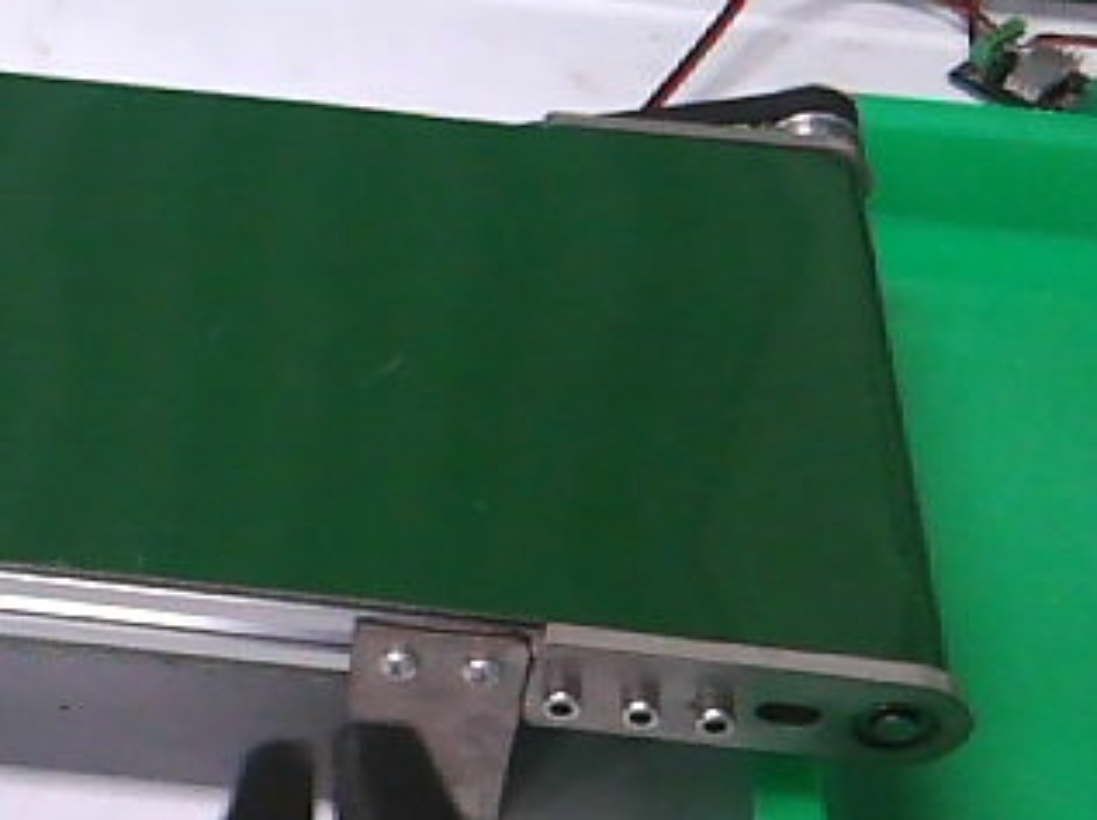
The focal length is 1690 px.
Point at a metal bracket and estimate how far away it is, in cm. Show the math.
Position in the image: (444, 683)
Edge pixels: (350, 703), (514, 730)
Apparent size = √((514 − 350)² + (730 − 703)²) = 166 px
Real size ≈ 3.3 cm
Depth = focal length × real size ÷ apparent size = 1690 × 3.3 ÷ 166 = 33.6 cm
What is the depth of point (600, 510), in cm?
32.5
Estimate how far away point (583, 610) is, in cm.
31.2
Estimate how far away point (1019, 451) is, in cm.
41.5
